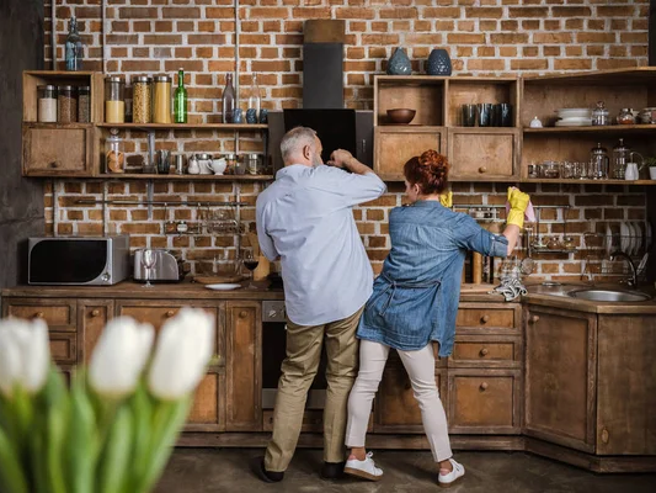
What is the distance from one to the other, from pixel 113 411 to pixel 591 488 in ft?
11.3

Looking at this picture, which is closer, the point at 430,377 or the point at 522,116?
the point at 430,377

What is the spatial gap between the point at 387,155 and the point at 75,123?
6.09 ft

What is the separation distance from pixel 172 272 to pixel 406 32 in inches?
80.5

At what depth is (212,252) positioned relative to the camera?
16.6 feet

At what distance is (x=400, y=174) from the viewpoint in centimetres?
469

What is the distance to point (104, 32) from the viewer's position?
5.00 metres

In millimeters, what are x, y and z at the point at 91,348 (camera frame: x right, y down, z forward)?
(-1312, 564, 4469)

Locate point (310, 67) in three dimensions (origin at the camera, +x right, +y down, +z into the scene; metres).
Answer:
(-0.10, -1.06, 4.76)

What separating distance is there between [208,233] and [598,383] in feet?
8.12

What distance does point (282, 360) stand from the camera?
14.5 feet

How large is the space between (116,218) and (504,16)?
2.73 m

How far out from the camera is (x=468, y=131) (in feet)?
15.4

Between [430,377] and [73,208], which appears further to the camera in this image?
[73,208]

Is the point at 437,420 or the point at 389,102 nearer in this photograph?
the point at 437,420

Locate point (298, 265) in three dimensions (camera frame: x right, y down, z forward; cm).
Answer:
(-14, 9, 384)

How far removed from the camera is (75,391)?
0.96m

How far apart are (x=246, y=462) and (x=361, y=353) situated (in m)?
0.91

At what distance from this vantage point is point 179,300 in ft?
14.6

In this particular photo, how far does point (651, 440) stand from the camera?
13.3ft

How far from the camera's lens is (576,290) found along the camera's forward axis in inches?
181
